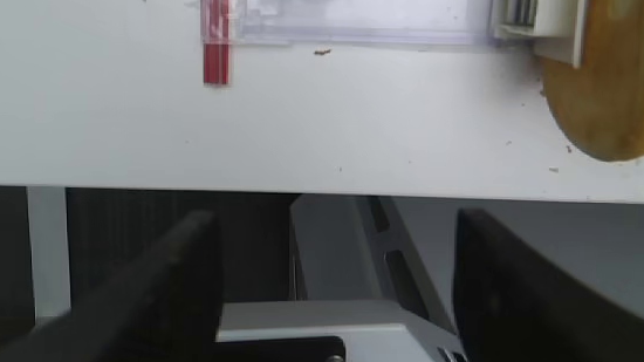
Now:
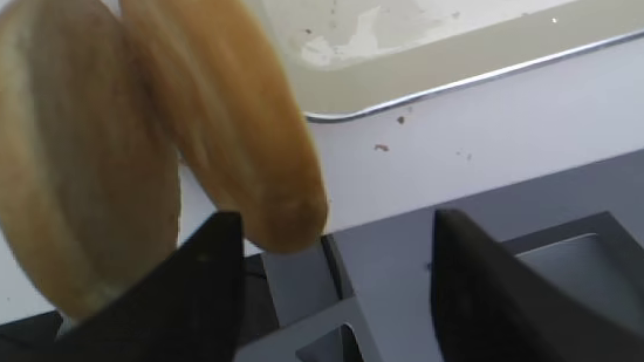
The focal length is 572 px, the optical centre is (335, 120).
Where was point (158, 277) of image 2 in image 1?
on the gripper
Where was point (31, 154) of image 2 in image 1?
out of view
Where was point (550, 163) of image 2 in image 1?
out of view
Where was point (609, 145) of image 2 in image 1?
out of view
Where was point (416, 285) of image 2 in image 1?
hidden
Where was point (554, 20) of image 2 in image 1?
out of view
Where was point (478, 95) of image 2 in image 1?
out of view
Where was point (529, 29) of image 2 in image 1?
out of view
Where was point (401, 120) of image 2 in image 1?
out of view
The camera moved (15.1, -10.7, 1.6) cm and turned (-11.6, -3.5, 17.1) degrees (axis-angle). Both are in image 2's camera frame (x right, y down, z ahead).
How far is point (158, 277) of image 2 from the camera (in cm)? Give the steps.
Match in image 1: it moves with the camera, so can't triangulate
Depth by eye: about 8.9 cm
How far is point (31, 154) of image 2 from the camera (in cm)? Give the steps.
Match in image 1: out of view, so can't triangulate
Depth by eye: about 11.6 cm
